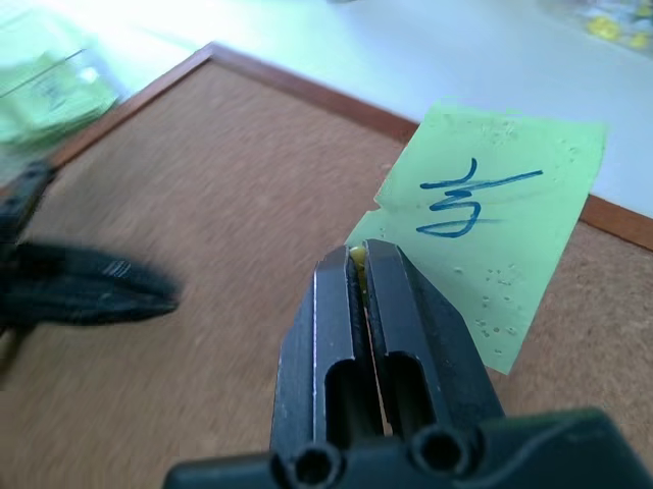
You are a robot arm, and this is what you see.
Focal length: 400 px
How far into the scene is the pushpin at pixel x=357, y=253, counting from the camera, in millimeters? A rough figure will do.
110 mm
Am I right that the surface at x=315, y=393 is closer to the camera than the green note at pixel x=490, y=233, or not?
yes
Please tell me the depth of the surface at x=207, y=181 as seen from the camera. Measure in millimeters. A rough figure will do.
253 mm
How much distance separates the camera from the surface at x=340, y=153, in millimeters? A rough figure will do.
255 mm
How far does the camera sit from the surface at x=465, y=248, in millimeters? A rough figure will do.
112 mm
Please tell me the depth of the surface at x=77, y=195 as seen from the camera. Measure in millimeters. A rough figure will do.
261 mm
